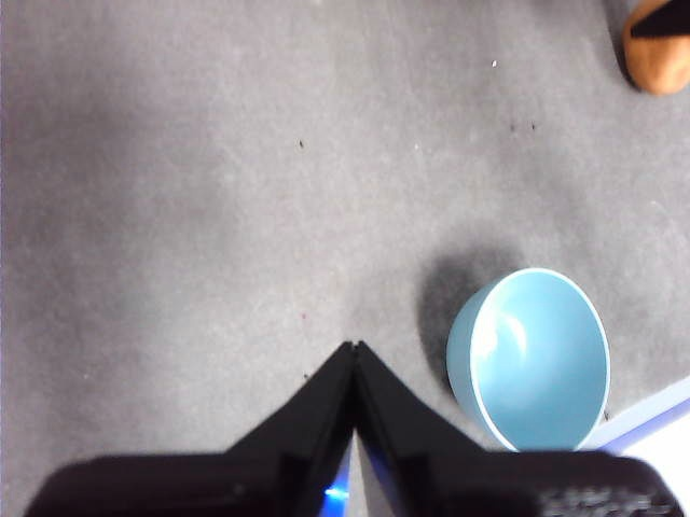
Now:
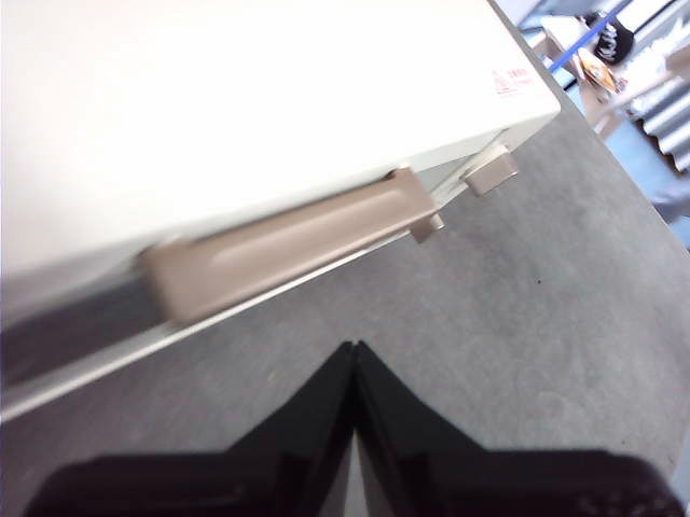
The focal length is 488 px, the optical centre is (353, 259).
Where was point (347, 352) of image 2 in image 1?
on the gripper
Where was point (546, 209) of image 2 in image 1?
out of view
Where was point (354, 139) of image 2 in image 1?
out of view
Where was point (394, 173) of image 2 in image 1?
out of view
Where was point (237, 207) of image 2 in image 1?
out of view
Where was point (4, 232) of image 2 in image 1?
out of view
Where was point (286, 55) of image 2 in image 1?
out of view
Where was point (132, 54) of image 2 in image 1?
out of view
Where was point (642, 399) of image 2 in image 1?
out of view
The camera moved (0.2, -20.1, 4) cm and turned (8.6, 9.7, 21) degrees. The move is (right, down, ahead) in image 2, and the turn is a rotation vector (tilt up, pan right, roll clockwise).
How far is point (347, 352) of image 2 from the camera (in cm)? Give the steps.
Match in image 1: it moves with the camera, so can't triangulate
Depth ≈ 12.3 cm
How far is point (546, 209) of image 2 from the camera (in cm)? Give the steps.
Match in image 1: out of view, so can't triangulate
Depth ≈ 63.5 cm
